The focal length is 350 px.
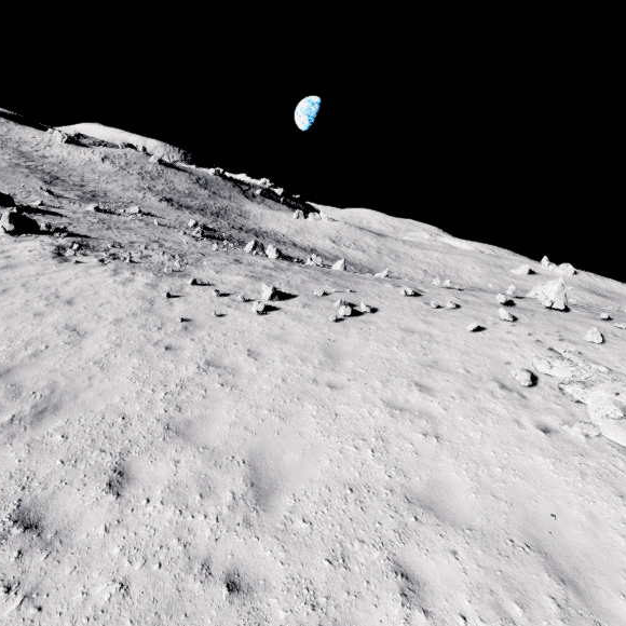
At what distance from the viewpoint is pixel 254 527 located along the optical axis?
450 cm

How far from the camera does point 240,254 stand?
27.2 meters

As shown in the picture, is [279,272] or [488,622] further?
[279,272]

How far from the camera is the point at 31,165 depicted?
204 feet

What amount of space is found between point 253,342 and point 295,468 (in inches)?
175

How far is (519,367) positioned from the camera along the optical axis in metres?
8.75

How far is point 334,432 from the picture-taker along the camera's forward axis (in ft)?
20.6

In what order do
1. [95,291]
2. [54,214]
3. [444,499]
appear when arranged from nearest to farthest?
1. [444,499]
2. [95,291]
3. [54,214]

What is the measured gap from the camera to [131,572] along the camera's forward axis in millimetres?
3879

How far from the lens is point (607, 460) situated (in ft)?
19.2

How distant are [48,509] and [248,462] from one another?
2621 mm

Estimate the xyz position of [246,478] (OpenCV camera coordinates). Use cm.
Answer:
(-101, 253, 520)

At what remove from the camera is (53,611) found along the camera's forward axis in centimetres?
347

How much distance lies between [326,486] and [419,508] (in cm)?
139

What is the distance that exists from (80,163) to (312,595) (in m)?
98.1

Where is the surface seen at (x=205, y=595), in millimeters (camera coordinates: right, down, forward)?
(-1185, 3123, 3742)

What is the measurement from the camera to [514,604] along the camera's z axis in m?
3.87

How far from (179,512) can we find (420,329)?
8.37 m

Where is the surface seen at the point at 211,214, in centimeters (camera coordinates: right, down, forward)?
(-2094, -2021, 7197)

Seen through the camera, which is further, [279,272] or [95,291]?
[279,272]

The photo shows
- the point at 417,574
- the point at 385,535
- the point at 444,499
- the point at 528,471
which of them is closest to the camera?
the point at 417,574

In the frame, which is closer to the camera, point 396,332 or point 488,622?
point 488,622

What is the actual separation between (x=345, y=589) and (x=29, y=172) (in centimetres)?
7254
